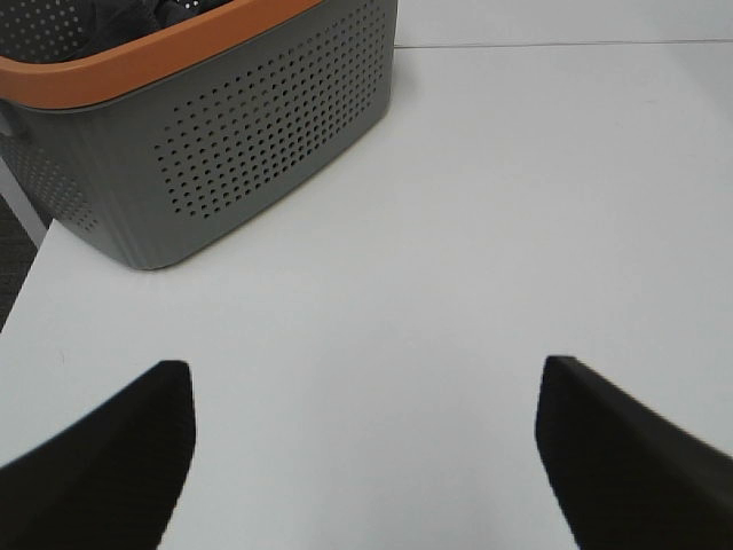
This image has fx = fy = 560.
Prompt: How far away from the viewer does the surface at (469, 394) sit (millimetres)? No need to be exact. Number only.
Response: 393

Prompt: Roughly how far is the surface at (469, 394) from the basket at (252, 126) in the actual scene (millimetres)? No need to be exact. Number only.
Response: 257

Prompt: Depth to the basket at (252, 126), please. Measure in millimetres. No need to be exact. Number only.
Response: 439

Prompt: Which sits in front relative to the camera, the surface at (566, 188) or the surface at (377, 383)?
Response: surface at (377, 383)

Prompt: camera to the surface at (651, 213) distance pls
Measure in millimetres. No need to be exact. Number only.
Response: 510

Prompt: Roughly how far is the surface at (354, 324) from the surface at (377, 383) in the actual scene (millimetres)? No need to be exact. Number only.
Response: 52

